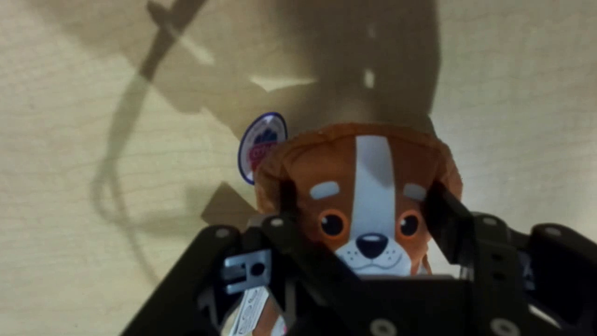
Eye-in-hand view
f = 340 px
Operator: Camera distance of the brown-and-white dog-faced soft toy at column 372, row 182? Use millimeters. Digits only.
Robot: 142
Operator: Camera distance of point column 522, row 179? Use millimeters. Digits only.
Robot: 196
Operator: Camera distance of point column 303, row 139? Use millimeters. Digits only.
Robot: 147
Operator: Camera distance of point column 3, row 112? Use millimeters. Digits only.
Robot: 180
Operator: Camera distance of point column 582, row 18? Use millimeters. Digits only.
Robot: 160
